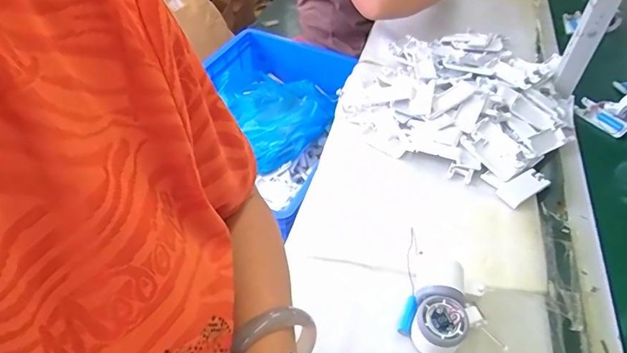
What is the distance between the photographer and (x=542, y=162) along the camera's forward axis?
0.688m

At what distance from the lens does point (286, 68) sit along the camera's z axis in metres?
1.145

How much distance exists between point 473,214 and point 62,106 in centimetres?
56.9

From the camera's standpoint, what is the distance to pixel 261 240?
12.69 inches

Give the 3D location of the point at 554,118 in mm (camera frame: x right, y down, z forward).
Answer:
(455, -110, 754)

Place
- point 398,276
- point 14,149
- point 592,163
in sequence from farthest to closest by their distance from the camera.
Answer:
point 592,163
point 398,276
point 14,149

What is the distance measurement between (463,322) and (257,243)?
284 mm

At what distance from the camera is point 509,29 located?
3.556 ft

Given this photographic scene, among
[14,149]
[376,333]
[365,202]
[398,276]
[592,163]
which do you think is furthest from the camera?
[592,163]

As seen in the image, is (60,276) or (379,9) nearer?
(60,276)

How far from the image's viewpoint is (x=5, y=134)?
6.09 inches

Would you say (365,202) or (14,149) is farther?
(365,202)

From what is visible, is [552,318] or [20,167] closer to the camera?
[20,167]

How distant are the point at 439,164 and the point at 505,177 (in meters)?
0.110

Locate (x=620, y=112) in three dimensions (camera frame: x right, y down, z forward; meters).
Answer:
(0.631, -0.130, 0.815)

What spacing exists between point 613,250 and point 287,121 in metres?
0.685

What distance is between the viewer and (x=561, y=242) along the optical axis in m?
0.603

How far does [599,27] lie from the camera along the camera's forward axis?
73.8cm

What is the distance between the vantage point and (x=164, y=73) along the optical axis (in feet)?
0.651

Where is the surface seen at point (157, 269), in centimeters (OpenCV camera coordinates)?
(-6.8, 4.1, 18.8)

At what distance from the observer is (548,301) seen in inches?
21.10

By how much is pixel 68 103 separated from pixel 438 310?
432 mm

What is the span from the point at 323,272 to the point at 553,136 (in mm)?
497
